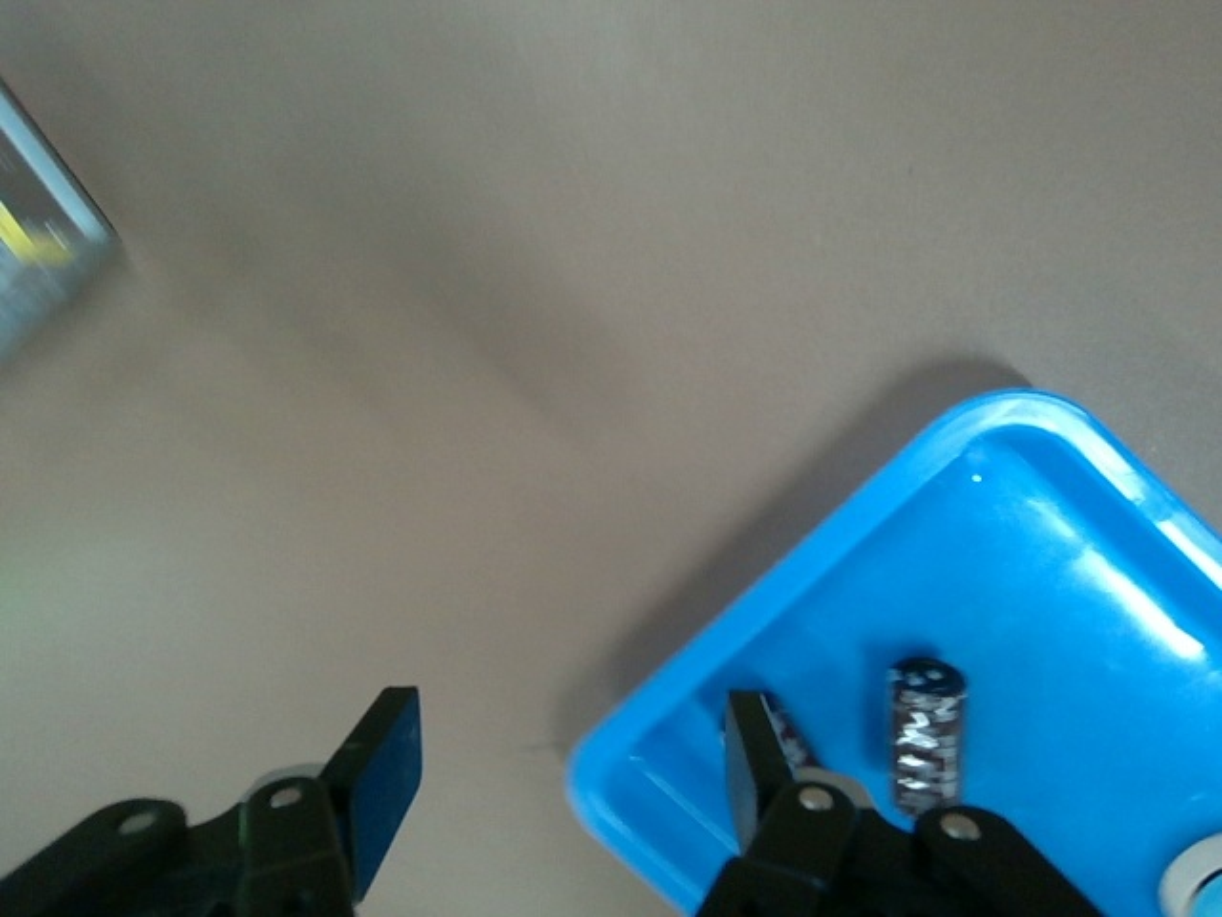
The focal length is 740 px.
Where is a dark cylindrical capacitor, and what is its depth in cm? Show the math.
Position in the image: (927, 686)
Edges: (892, 738), (961, 735)
Apparent size = √((961 - 892)² + (738 - 735)²) = 69 px
Physical size ≈ 2.6 cm
Distance from the camera = focal length · physical size / apparent size = 740 · 2.6 / 69 = 27.9 cm
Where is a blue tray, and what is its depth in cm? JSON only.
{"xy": [1016, 549], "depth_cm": 29.2}
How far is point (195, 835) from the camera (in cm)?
11.0
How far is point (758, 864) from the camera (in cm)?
9.0
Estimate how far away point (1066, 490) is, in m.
0.278
